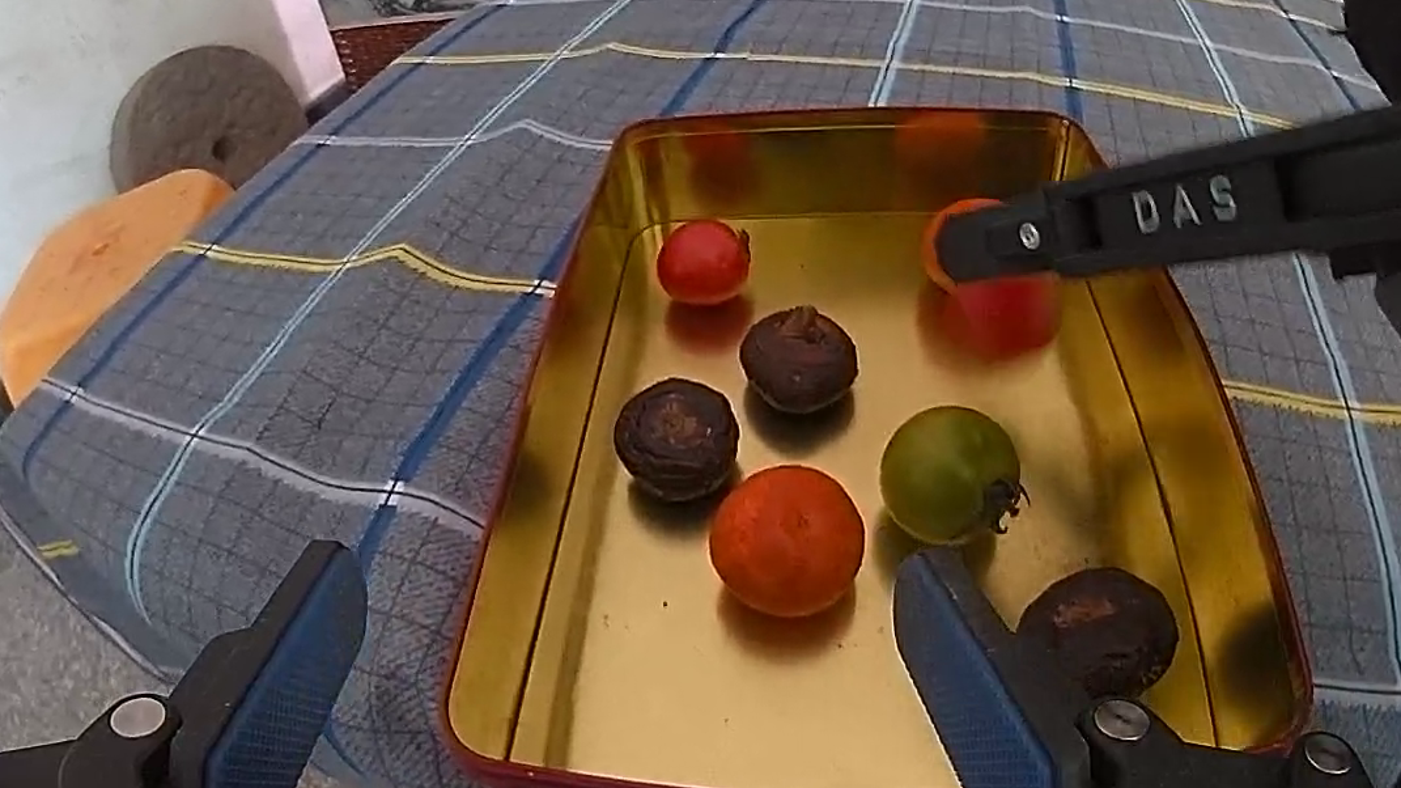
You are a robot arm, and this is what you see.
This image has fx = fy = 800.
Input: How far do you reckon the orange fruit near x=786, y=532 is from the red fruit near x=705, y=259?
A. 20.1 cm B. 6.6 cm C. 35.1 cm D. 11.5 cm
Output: D
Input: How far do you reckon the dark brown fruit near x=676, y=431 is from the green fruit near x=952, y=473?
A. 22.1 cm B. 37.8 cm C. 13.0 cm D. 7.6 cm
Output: D
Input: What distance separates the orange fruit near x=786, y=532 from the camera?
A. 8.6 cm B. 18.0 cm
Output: B
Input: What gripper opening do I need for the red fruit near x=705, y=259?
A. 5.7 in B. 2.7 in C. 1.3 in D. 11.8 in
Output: C
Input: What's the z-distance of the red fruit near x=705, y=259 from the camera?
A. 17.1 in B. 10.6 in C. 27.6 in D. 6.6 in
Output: B
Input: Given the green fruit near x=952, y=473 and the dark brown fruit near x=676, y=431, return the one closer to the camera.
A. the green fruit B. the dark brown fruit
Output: A
